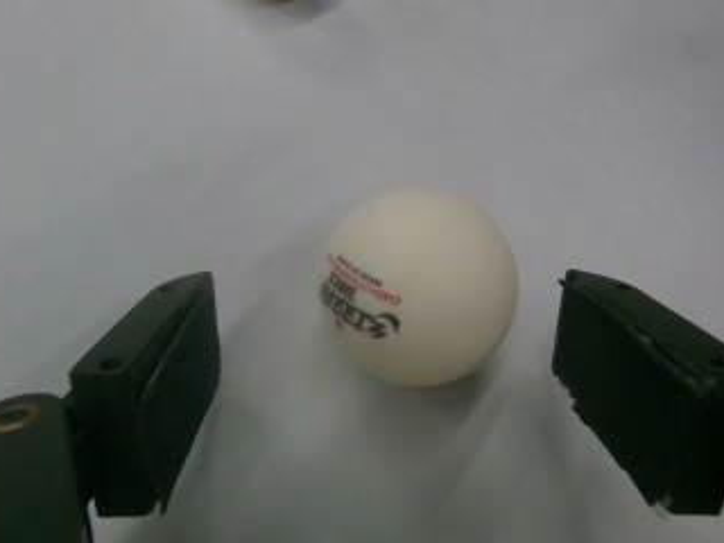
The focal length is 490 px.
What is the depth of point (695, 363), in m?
0.06
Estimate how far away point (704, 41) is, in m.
0.21
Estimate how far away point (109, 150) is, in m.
0.14
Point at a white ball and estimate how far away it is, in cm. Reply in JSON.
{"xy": [421, 283], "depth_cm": 8.4}
